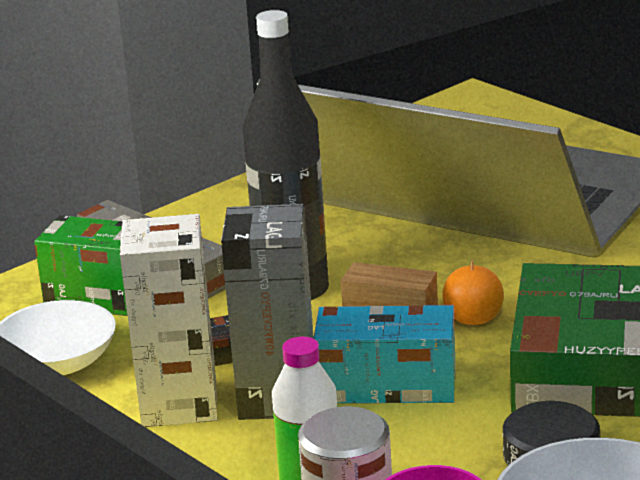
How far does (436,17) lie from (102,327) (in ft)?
10.330

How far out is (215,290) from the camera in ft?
6.449

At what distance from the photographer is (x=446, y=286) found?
1.866m

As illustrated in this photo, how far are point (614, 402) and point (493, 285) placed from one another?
20.3cm

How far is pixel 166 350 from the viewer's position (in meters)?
1.711

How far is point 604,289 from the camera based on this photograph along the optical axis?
1.791 meters

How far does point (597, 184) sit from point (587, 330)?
42.8cm

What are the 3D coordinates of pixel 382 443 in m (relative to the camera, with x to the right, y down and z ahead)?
(0.050, 0.163, 1.506)

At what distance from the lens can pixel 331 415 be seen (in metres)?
1.541

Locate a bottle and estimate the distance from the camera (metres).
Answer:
(285, 144), 1.859 metres

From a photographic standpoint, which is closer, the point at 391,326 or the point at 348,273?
the point at 391,326

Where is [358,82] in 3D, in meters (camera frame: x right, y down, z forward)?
(0.096, -0.392, 4.685)

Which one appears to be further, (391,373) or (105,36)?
(105,36)

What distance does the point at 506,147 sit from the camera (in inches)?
73.98

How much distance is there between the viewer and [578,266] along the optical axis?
1.835 m

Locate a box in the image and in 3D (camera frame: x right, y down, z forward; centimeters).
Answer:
(264,297), at (-5.0, 5.2, 168.8)

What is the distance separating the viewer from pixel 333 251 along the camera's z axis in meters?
2.040

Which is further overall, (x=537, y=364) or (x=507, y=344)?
(x=507, y=344)

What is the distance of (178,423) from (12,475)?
552 millimetres
